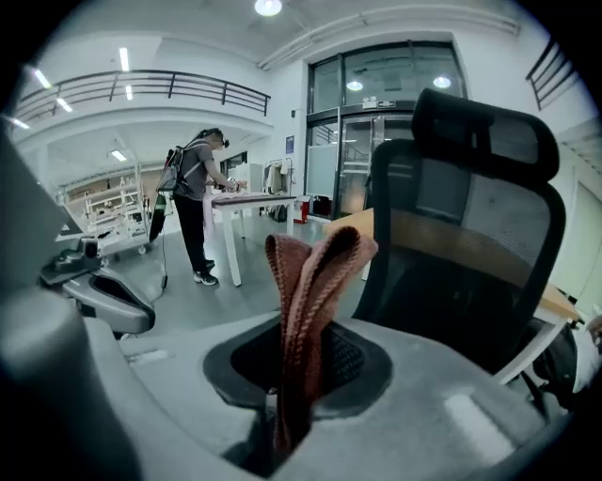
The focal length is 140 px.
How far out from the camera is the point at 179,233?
233.5 centimetres

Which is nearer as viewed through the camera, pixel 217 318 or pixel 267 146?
pixel 217 318

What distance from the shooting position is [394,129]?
1.894m

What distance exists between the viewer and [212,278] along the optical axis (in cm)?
119.5

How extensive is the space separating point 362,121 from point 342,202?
1747 mm

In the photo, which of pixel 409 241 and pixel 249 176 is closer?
pixel 409 241

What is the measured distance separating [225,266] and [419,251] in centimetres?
167.5

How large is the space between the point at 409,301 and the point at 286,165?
341.5cm

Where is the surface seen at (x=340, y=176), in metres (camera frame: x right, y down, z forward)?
(0.834, -1.446, 2.865)

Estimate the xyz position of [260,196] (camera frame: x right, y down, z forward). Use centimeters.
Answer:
(-36.0, -39.0, 114.9)

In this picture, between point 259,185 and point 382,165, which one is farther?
point 259,185

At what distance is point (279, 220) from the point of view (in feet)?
10.616

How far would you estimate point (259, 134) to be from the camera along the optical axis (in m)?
3.214

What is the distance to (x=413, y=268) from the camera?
9.30 inches

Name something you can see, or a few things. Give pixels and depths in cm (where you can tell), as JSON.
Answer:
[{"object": "chair", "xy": [474, 245]}, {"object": "white tabletop", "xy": [249, 197], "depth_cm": 105.7}, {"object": "cloth", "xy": [309, 302], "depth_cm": 7.6}]

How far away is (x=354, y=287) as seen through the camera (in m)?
1.237

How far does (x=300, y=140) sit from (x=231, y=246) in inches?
121.49

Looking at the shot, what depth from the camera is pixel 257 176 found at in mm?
3779
